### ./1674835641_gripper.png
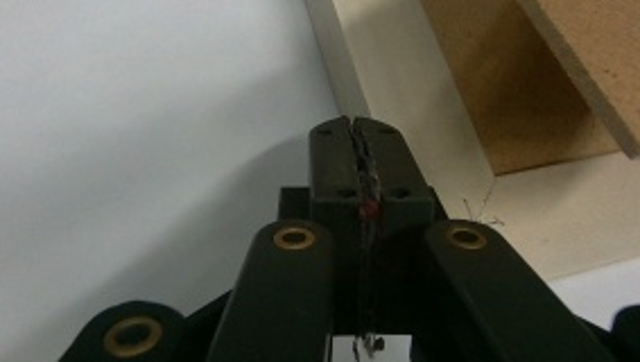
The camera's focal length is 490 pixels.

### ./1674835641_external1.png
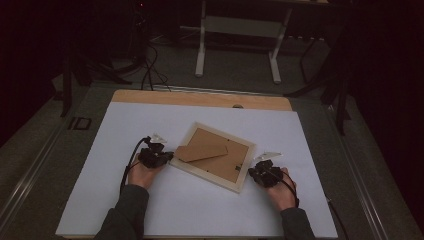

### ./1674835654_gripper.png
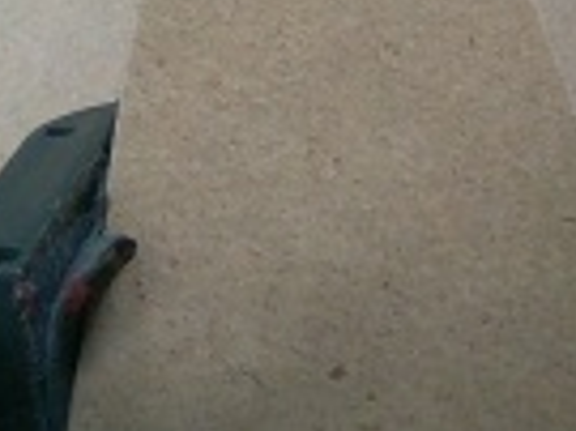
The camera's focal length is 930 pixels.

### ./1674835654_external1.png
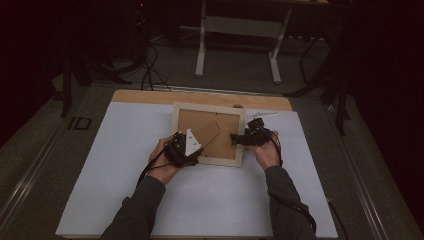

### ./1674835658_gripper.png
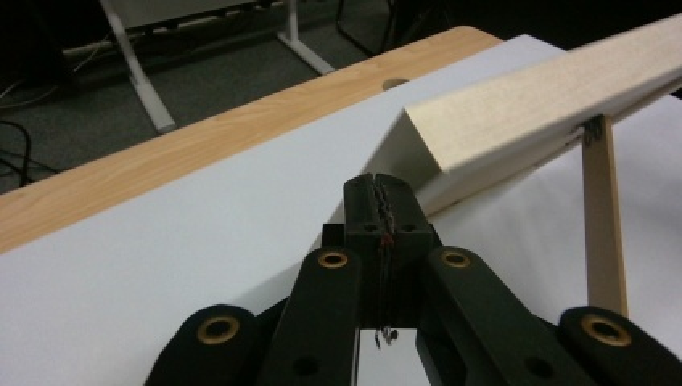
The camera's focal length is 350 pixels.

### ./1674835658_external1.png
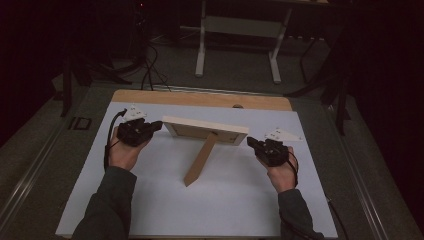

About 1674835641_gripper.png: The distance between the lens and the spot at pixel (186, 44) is 5.9 inches.
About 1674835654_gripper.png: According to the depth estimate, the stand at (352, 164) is 4.0 inches from the camera.
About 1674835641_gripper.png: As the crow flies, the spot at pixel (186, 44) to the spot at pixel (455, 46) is 3.3 inches.
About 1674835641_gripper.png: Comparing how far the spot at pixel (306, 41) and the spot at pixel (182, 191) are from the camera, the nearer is the spot at pixel (182, 191).
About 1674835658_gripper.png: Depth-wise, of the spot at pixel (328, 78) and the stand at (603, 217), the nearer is the stand at (603, 217).
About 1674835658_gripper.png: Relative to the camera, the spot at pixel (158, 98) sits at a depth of 55.7 inches.
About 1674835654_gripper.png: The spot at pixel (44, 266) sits 3.1 inches from the camera.
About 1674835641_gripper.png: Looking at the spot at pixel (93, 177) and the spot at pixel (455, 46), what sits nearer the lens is the spot at pixel (93, 177).
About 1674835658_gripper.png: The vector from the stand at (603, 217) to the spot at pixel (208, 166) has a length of 13.2 inches.
